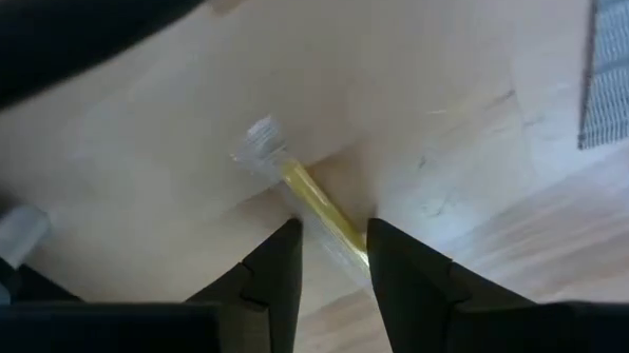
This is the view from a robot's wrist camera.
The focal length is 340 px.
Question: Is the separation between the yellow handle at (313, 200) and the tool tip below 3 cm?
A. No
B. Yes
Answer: B

